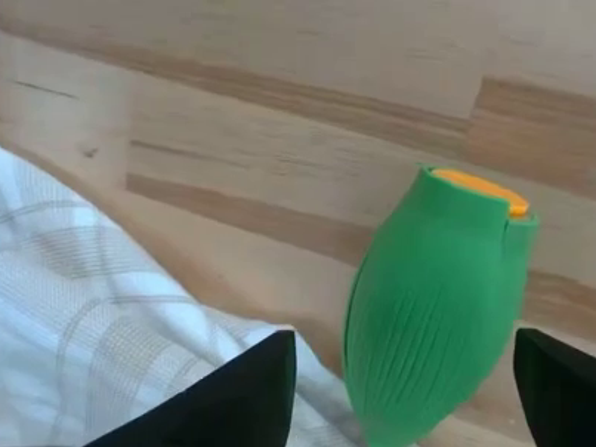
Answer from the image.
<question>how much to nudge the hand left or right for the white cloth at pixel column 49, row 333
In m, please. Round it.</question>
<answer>left by 0.12 m</answer>
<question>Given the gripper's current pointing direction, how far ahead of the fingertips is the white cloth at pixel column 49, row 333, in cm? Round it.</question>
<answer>5 cm</answer>
